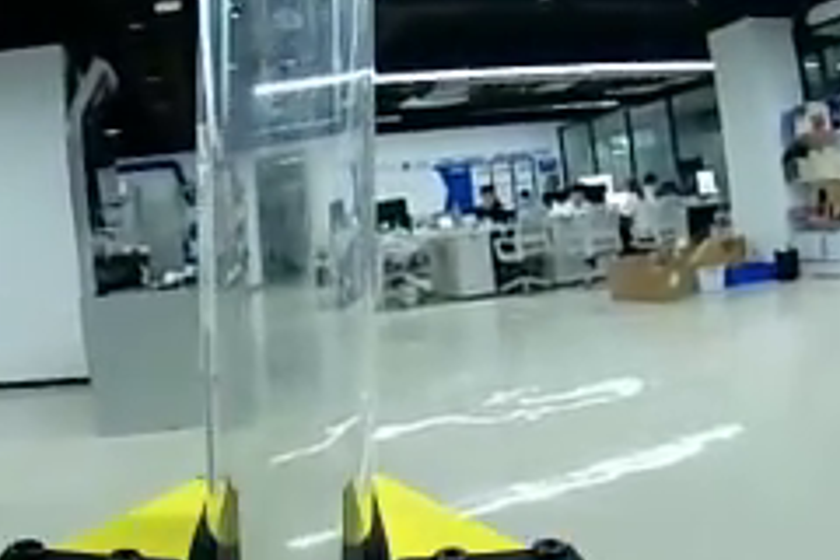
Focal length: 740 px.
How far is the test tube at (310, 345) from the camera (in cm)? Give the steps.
Physical span: about 2.2 cm
Edges: (203, 347), (371, 345)
Span in pixels = sqrt((371 - 203)^2 + (347 - 345)^2) = 168 px
Distance from the camera = focal length * physical span / span in pixels = 740 * 2.2 / 168 = 9.7 cm
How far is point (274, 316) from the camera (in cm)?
9.3
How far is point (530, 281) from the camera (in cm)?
581.4
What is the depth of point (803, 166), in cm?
530.4
